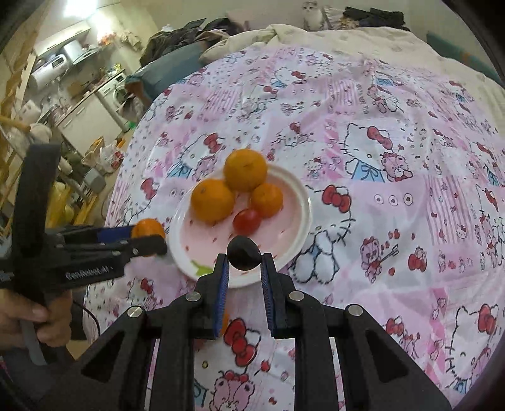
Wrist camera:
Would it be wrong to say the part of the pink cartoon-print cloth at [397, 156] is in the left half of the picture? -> yes
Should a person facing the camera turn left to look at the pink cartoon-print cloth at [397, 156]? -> yes
